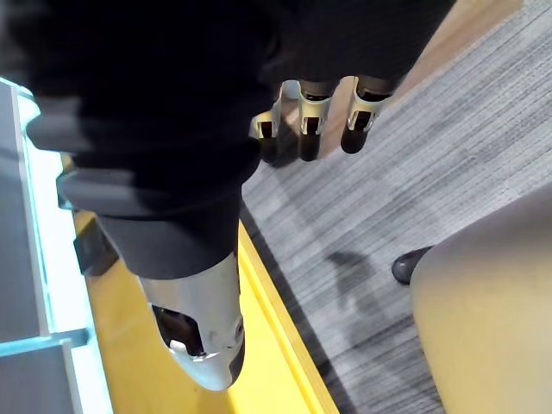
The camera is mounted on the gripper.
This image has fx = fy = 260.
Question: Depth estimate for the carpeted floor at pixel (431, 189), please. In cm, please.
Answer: The camera is 56 cm from the carpeted floor at pixel (431, 189).

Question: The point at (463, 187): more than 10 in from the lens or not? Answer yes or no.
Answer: yes

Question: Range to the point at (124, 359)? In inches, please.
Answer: Looks like 23 in.

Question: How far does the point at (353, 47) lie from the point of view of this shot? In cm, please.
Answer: 7 cm.

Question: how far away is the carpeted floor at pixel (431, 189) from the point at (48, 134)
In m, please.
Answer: The distance is about 0.65 m.

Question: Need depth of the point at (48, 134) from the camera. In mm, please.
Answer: About 46 mm.

